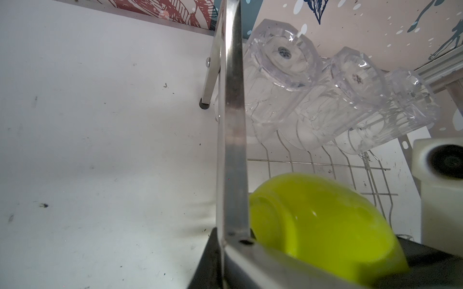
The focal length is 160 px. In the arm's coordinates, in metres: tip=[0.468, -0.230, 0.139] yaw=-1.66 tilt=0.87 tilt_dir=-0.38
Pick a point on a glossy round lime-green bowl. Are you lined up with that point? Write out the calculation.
Glossy round lime-green bowl: at (349, 248)
Spot straight below the gripper: (197, 219)
Error right in the picture ~ 0.053 m
Error up in the picture ~ -0.004 m
Picture right, in the arm's axes = (cos(yaw), sin(yaw)) = (cos(-1.66), sin(-1.66)) = (-0.089, -0.996)
Picture up, in the arm's axes = (-sin(yaw), cos(yaw)) = (0.996, -0.089)
Move = error right * picture right + error up * picture up = 0.053 * (-0.089, -0.996) + (-0.004) * (0.996, -0.089) = (-0.009, -0.052) m
Goal = tip + move = (0.468, -0.230) + (-0.009, -0.052) = (0.459, -0.282) m
Length of the move = sqrt((-0.009)**2 + (-0.052)**2) = 0.053 m
Lined up (within 0.02 m)? 0.053 >= 0.02, so no
